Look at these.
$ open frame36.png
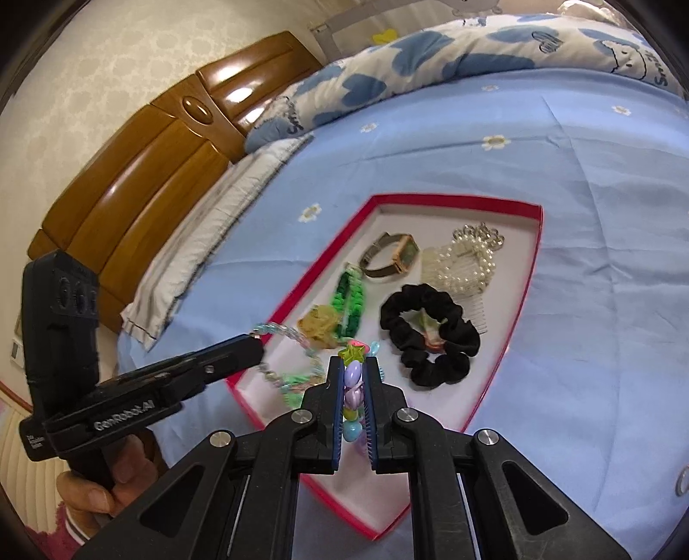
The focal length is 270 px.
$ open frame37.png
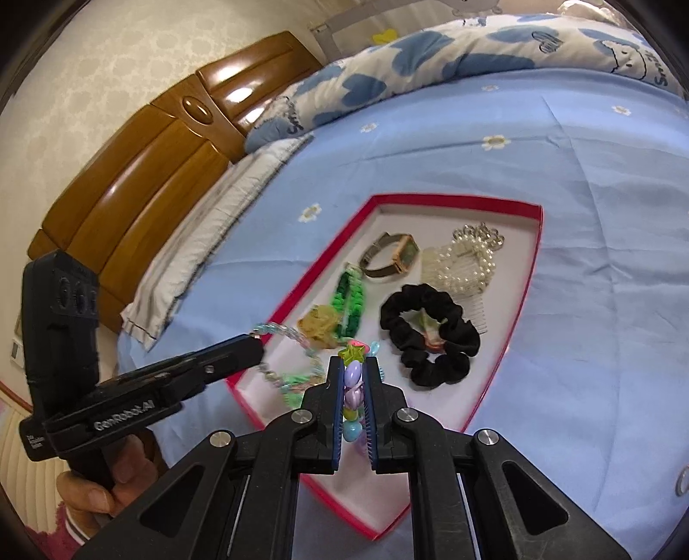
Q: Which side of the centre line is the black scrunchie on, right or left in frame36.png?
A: Right.
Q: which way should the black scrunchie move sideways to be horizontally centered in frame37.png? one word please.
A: Left.
